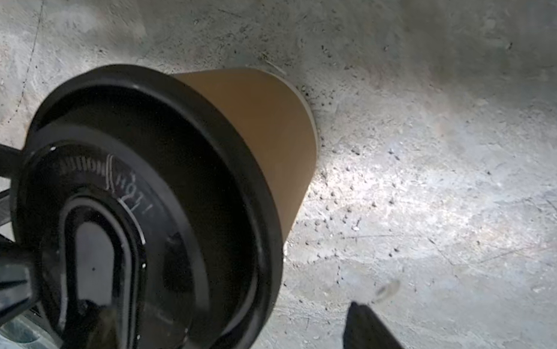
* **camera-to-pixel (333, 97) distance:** 0.179 m
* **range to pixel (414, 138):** 0.173 m
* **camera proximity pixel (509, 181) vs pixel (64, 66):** pixel (509, 181)
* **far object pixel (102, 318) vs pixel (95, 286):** pixel (95, 286)
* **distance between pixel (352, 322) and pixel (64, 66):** 0.222 m
